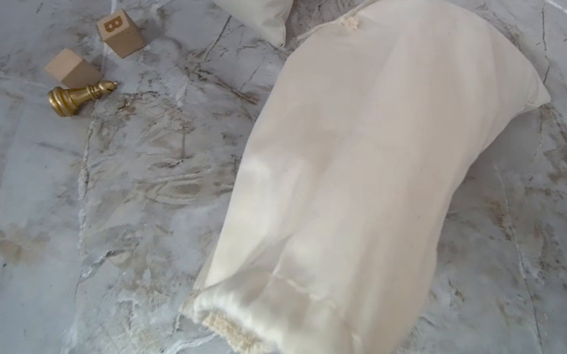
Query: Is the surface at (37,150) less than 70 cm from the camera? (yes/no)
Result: Yes
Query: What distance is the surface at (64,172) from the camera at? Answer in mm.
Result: It's about 374 mm away.
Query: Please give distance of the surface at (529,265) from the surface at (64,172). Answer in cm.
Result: About 41.8 cm.
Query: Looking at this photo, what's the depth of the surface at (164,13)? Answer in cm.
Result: Maybe 41.4 cm.
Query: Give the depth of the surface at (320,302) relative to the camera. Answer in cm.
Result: The camera is 9.1 cm from the surface at (320,302).
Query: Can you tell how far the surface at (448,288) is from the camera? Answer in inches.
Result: I'd estimate 10.1 in.
